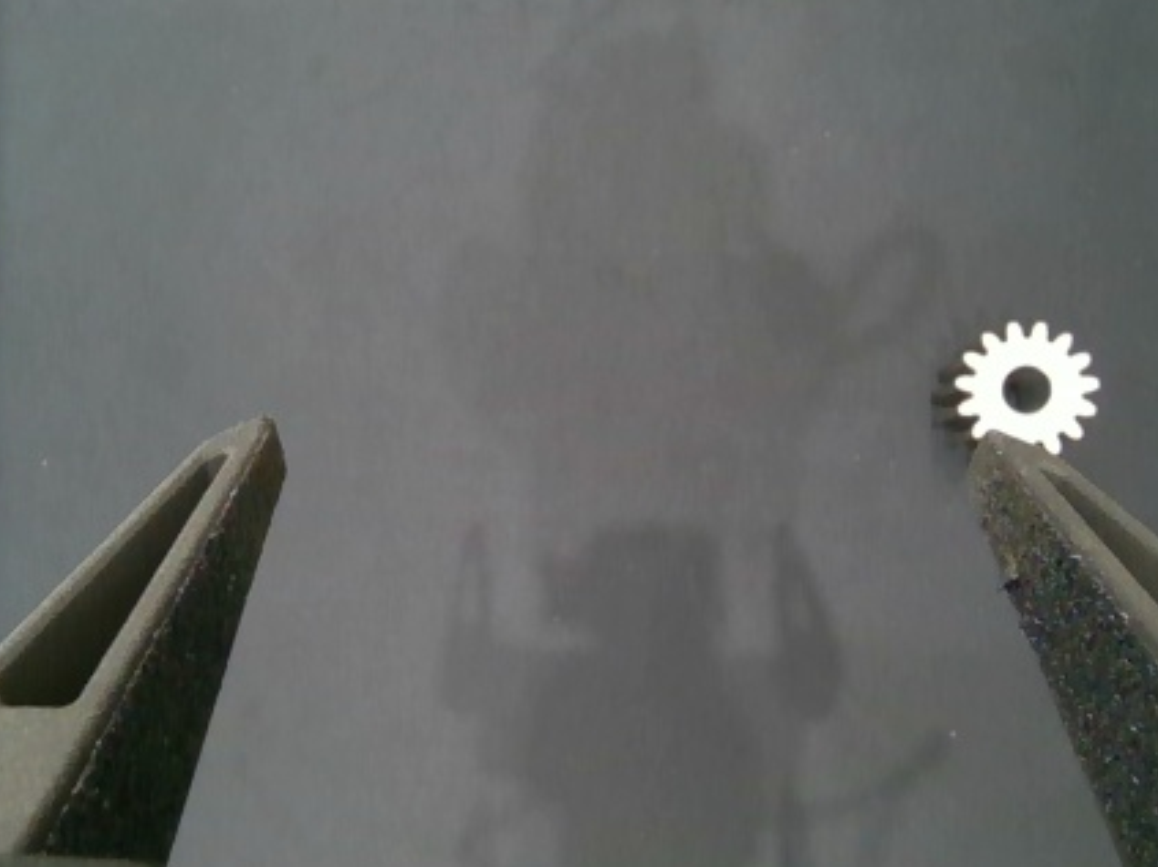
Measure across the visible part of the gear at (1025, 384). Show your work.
Physical span ≈ 3.7 cm
Edges: (960, 373), (1084, 394)
Span in the image = √((1084 - 960)² + (394 - 373)²) = 126 px
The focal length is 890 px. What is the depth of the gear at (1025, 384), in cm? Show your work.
Distance = focal length · physical span / span in the image = 890 · 3.7 / 126 = 26.1 cm
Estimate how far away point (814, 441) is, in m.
0.302
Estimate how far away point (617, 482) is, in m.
0.310
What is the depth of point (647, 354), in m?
0.311
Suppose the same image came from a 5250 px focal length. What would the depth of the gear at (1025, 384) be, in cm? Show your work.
Distance = focal length · physical span / span in the image = 5250 · 3.7 / 126 = 154.2 cm
